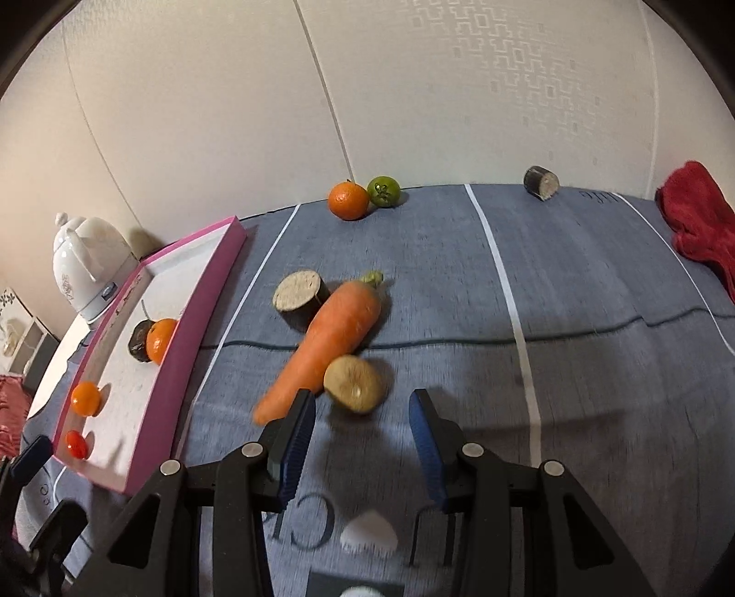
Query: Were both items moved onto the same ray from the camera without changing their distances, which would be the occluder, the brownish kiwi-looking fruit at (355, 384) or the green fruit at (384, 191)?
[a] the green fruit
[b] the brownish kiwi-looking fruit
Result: b
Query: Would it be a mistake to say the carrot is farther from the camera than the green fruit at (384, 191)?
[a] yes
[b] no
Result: a
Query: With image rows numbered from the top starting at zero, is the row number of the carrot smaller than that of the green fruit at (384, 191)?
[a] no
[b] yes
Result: a
